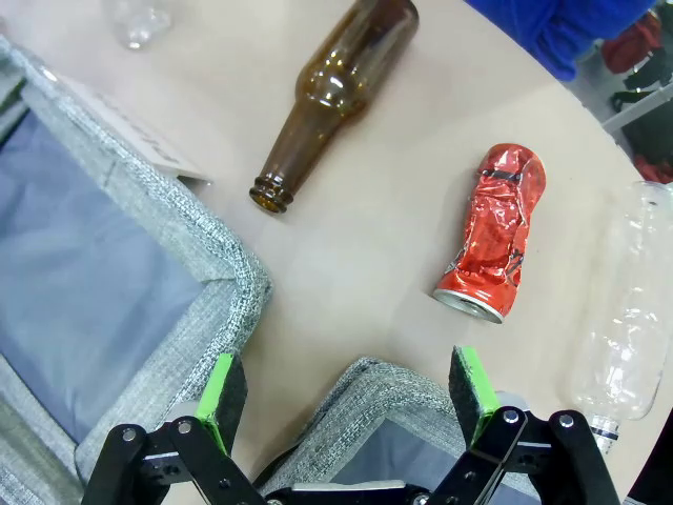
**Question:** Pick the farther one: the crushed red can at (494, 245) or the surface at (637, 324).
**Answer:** the surface at (637, 324)

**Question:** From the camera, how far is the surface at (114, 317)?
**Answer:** around 0.227 meters

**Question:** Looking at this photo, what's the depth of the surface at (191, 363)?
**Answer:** around 0.216 meters

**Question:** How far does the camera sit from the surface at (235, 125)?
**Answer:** around 0.257 meters

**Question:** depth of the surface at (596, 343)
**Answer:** around 0.285 meters

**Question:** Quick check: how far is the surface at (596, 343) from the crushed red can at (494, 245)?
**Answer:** around 0.164 meters

